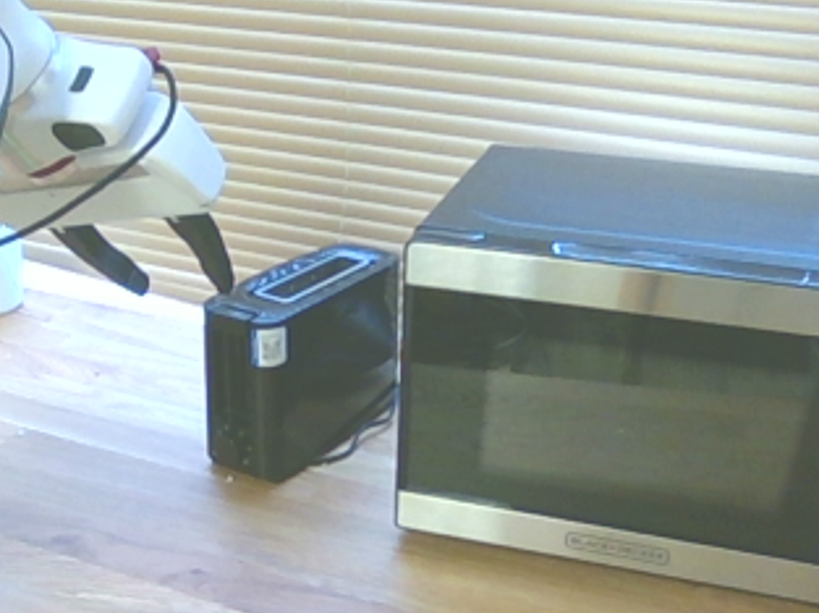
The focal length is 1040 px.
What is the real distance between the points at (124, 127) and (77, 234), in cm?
16.7
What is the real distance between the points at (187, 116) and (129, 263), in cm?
18.3
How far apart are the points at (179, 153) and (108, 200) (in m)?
0.08
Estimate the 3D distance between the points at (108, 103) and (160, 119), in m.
0.04
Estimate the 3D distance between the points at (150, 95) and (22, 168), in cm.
9.4
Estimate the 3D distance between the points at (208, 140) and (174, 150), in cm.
3.4
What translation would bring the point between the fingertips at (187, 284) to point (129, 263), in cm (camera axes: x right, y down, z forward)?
-4.5, -1.6, 0.0
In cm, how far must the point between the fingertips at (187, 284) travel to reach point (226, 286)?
4.8
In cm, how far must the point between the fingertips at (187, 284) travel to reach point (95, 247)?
7.5
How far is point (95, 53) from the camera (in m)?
0.64
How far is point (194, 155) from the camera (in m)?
0.66
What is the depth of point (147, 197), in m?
0.69
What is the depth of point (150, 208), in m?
0.70
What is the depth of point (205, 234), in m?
0.74
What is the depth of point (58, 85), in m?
0.63
